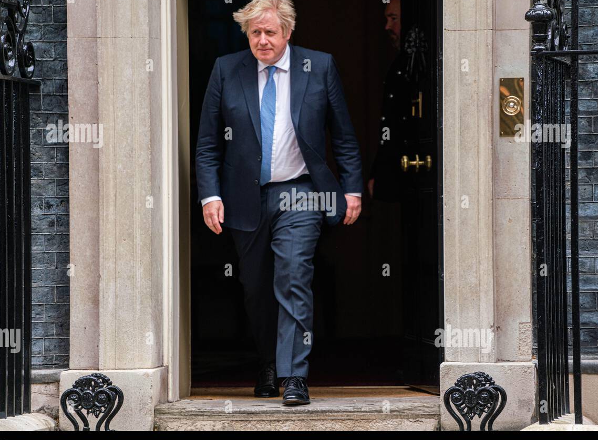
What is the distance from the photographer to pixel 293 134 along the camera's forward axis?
621 centimetres

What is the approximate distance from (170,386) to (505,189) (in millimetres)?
2289

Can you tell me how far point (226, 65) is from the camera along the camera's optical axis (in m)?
6.27

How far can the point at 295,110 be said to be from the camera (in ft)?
20.2

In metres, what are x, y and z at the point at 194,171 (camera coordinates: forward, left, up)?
(8.93, 0.91, 0.42)

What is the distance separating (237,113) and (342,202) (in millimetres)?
831

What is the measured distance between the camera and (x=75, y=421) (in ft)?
19.1

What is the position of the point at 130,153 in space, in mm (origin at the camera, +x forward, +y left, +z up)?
(5949, 976, 385)

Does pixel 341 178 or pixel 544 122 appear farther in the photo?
pixel 341 178

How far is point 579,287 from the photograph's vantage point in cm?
591

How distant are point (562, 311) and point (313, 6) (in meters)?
5.15

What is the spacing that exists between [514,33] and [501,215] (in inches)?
41.3

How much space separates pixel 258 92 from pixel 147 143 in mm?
762

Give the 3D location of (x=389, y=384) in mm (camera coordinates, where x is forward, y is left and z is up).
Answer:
(6862, -605, -1105)

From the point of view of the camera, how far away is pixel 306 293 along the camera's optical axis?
234 inches

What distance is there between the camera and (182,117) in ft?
21.0

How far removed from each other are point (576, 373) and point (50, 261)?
3.11 metres

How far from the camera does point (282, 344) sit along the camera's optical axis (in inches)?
232

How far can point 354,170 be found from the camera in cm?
625

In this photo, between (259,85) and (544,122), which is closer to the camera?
(544,122)
